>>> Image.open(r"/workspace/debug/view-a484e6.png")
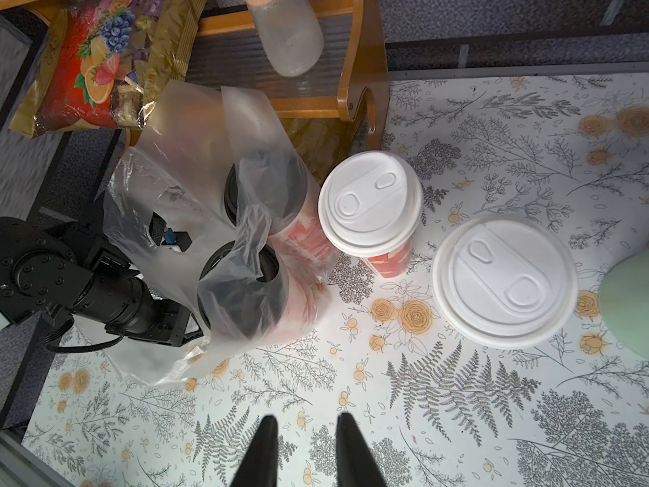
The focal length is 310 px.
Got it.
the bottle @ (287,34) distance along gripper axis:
32 cm
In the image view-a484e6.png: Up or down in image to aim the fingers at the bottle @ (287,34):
Up
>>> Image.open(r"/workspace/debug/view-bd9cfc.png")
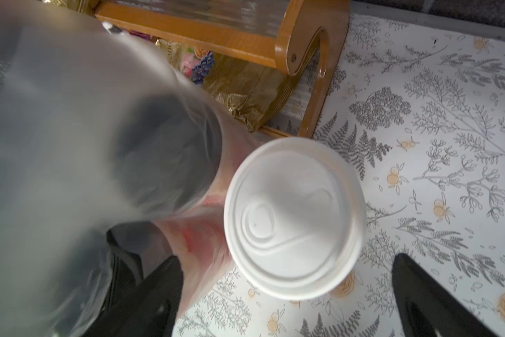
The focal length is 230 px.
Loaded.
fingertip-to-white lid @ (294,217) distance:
4 cm
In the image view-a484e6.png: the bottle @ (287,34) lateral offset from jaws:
Left 2 cm
